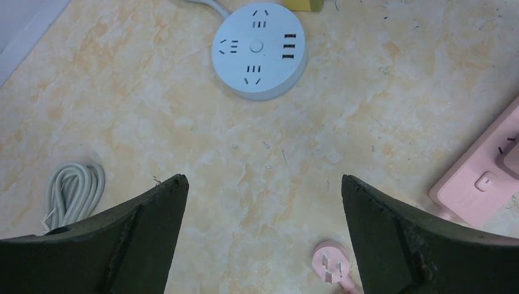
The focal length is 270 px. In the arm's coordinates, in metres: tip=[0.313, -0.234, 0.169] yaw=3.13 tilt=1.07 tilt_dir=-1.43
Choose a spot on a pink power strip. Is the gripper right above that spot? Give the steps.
Pink power strip: pixel (478, 185)
Where the gripper would land: (300, 188)
Gap right in the picture: about 0.159 m
Gap up in the picture: about 0.001 m
Picture right, in the arm's axes = (cos(yaw), sin(yaw)) = (cos(3.13), sin(3.13)) = (-1.000, 0.012)
Picture up, in the arm's axes = (-sin(yaw), cos(yaw)) = (-0.012, -1.000)
Move = gap right * picture right + gap up * picture up = 0.159 * (-1.000, 0.012) + 0.001 * (-0.012, -1.000) = (-0.159, 0.001) m
New position = tip + move = (0.313, -0.234) + (-0.159, 0.001) = (0.154, -0.233) m
Distance to move = sqrt((-0.159)^2 + 0.001^2) = 0.159 m
Lined up (within 0.02 m)? 0.159 >= 0.02, so no
